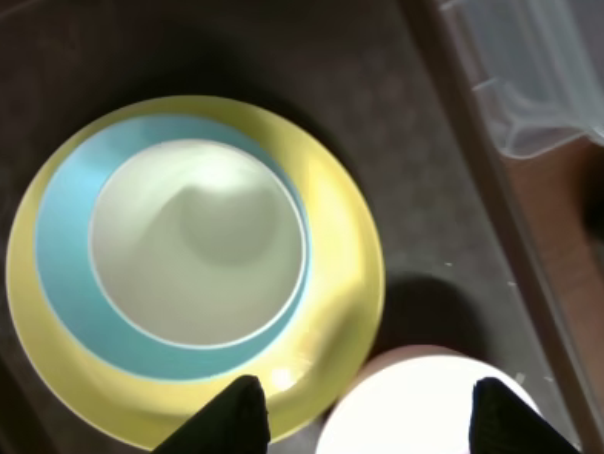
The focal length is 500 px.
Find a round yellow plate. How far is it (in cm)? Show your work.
Location: (137, 407)
Edges: (6, 282), (382, 259)
Span in pixels = √((382 − 6)² + (282 − 259)²) = 377 px
Physical span ≈ 18.7 cm
Depth = focal length × physical span / span in pixels = 500 × 18.7 / 377 = 24.8 cm
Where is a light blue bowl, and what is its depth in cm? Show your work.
Location: (154, 359)
Edges: (172, 116), (172, 379)
Span in pixels = 379 − 116 = 263 px
Physical span ≈ 11.5 cm
Depth = focal length × physical span / span in pixels = 500 × 11.5 / 263 = 21.9 cm
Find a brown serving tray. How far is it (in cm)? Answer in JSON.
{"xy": [298, 33], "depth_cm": 25.9}
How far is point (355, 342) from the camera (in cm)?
26.9
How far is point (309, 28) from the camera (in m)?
0.26
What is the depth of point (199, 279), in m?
0.26
